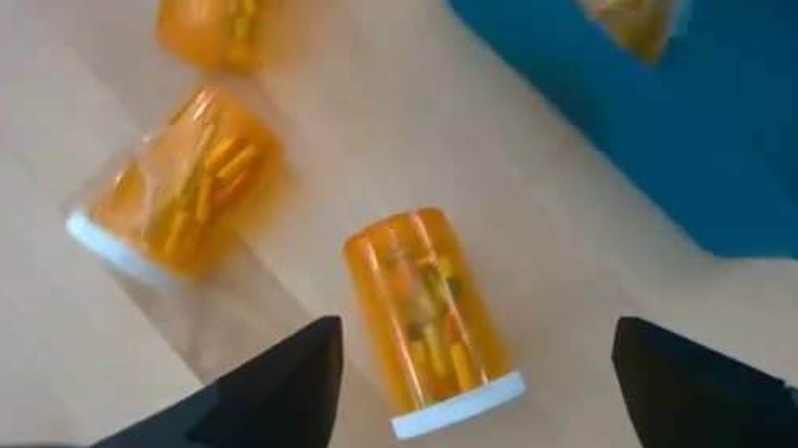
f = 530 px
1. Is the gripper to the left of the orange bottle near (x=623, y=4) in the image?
yep
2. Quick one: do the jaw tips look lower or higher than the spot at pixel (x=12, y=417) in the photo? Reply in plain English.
In the photo, the jaw tips appear higher than the spot at pixel (x=12, y=417).
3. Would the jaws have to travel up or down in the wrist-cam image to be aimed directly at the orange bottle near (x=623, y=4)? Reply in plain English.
Move up in the image.
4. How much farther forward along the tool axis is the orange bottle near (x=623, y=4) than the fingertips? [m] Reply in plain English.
Around 0.11 m forward.
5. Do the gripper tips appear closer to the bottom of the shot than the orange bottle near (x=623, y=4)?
Yep.
